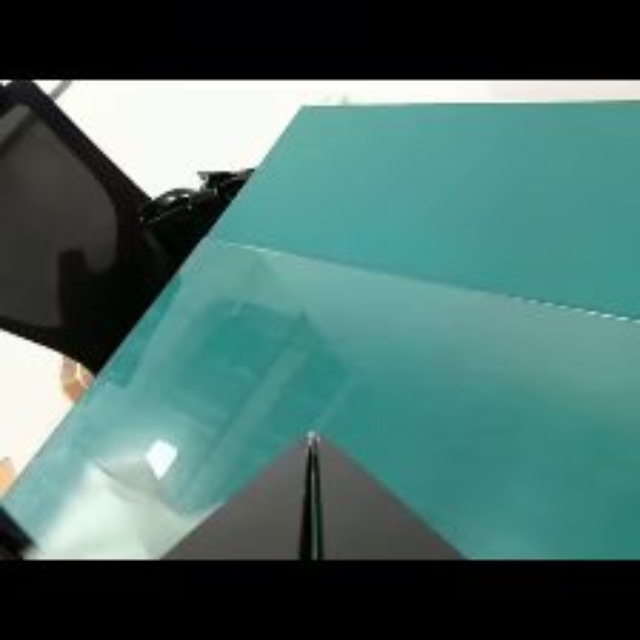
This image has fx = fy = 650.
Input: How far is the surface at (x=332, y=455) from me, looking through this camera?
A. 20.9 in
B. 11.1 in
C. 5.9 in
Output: C
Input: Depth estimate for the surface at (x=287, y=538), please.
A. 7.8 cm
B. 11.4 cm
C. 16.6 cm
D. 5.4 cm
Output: B
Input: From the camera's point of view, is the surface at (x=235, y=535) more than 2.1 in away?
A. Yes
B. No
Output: A
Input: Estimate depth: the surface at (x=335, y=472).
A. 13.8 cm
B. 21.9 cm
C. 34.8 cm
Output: A
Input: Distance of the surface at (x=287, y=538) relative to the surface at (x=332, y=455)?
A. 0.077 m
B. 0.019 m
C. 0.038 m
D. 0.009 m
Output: C
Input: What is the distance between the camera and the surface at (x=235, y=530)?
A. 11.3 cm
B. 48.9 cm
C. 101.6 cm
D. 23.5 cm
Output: A
